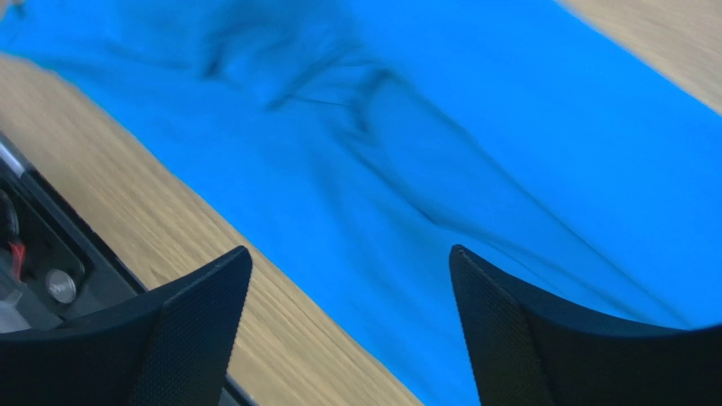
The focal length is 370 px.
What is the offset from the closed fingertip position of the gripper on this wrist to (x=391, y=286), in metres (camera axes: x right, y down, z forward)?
(0.024, 0.032, 0.085)

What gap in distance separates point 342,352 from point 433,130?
162mm

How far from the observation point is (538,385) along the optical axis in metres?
0.07

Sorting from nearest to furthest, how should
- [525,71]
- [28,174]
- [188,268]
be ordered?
[525,71] → [188,268] → [28,174]

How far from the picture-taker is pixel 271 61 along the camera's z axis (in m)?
0.23

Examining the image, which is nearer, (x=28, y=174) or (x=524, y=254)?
(x=524, y=254)

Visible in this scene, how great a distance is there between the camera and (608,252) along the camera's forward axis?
0.20m

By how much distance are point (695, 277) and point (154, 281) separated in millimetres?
357

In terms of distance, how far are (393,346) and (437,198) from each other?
103 mm

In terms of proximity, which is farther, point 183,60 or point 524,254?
point 183,60

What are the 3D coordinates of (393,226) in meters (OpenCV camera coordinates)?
(0.019, 0.013, 0.227)

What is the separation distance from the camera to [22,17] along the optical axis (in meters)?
0.28

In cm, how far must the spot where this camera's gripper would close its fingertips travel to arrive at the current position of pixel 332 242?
9.3

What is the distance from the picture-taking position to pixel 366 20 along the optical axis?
21.1cm

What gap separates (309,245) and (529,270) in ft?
0.45

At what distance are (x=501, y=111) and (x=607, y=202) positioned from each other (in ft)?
0.24

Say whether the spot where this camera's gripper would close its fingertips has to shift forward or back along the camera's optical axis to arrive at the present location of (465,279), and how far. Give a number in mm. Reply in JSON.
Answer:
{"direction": "back", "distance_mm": 22}

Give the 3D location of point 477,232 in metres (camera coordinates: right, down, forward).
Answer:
(0.067, 0.016, 0.214)

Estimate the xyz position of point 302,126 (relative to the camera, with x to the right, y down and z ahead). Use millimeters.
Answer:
(-37, -50, 233)

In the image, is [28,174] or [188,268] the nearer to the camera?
[188,268]

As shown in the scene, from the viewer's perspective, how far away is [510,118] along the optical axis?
19.9 cm

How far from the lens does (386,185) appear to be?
0.22m

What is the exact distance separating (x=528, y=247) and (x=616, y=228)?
0.146 ft

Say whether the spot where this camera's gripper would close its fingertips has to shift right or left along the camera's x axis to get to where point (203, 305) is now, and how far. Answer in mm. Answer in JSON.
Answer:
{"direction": "left", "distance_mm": 40}

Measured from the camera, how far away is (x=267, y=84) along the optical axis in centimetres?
23.5

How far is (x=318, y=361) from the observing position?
263mm

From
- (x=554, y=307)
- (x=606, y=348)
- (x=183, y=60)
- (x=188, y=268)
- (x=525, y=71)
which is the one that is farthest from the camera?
(x=188, y=268)
